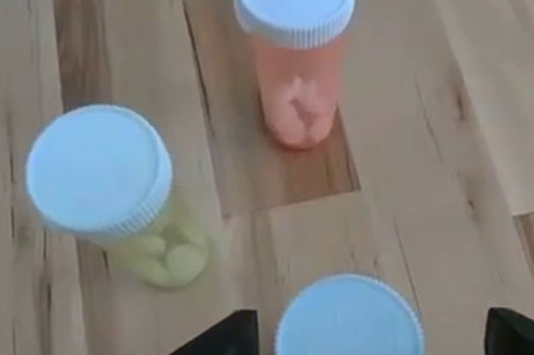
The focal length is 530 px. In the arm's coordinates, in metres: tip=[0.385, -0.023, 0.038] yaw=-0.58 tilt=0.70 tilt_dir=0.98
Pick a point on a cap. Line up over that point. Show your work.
Cap: pixel (349, 350)
Where the gripper would land: (384, 328)
Error right in the image: about -0.008 m
Error up in the image: about -0.006 m
Image right, in the arm's axes = (cos(yaw), sin(yaw)) = (cos(-0.58), sin(-0.58)) = (0.836, -0.548)
Image up, in the arm's axes = (-sin(yaw), cos(yaw)) = (0.548, 0.836)
Move = error right * image right + error up * image up = -0.008 * (0.836, -0.548) + (-0.006) * (0.548, 0.836) = (-0.010, -0.001) m
Target = tip + move = (0.385, -0.023) + (-0.010, -0.001) = (0.375, -0.024) m
Distance to move = sqrt((-0.010)^2 + (-0.001)^2) = 0.010 m
Lined up to begin with (within 0.02 m)? 0.010 < 0.02, so yes
